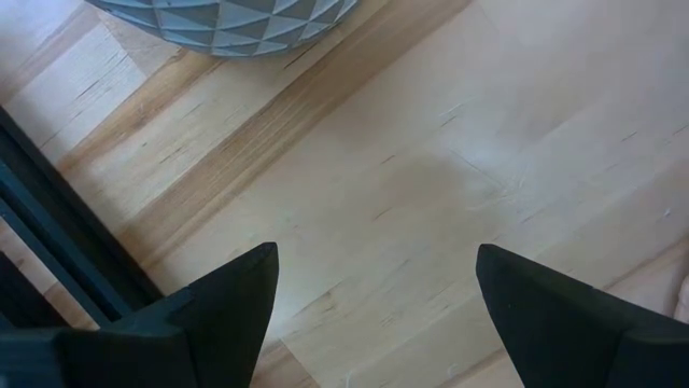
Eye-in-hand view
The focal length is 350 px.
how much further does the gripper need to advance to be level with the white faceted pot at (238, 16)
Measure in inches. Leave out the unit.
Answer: 0.8
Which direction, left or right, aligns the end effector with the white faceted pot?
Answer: left
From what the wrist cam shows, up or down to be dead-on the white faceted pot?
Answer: up
